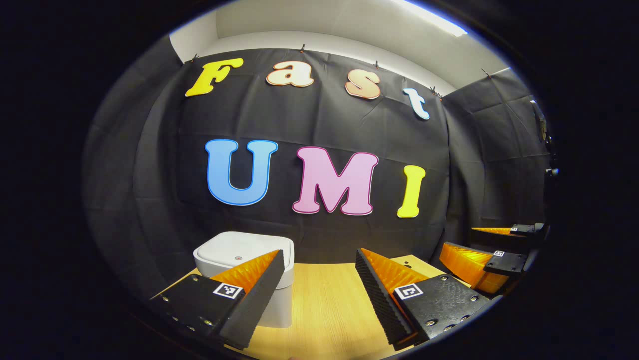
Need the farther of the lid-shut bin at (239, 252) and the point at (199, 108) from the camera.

The point at (199, 108).

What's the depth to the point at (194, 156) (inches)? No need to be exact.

22 inches.

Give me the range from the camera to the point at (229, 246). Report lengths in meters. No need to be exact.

0.30 meters.

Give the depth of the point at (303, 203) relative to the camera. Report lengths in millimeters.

671 millimeters.

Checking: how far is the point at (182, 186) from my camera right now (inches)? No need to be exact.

23 inches.

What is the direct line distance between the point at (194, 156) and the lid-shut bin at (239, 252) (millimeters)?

600 millimeters.

